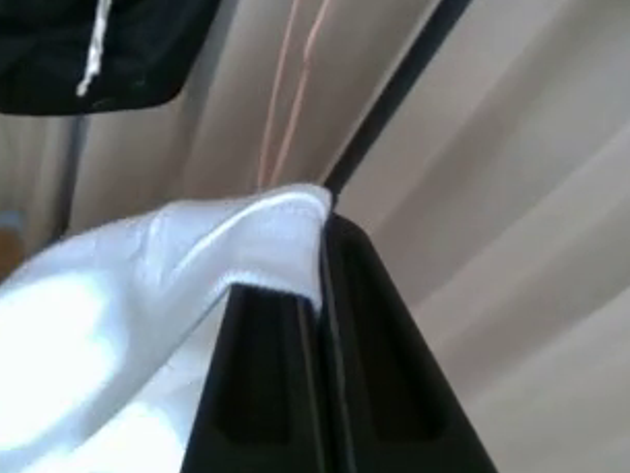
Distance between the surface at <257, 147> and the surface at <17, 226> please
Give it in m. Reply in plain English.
About 0.714 m, straight-line.
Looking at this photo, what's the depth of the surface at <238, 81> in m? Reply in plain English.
It's about 0.873 m away.
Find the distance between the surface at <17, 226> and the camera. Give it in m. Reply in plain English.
Roughly 1.423 m from the viewpoint.
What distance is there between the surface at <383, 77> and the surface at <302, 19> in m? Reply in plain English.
Around 0.123 m, point to point.
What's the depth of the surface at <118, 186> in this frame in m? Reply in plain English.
About 1.146 m from the camera.
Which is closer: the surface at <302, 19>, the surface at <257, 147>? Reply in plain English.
The surface at <302, 19> is nearer.
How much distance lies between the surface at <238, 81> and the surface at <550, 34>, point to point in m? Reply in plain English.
Around 0.373 m, point to point.
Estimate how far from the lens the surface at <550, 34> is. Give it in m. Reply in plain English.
The surface at <550, 34> sits about 0.725 m away.
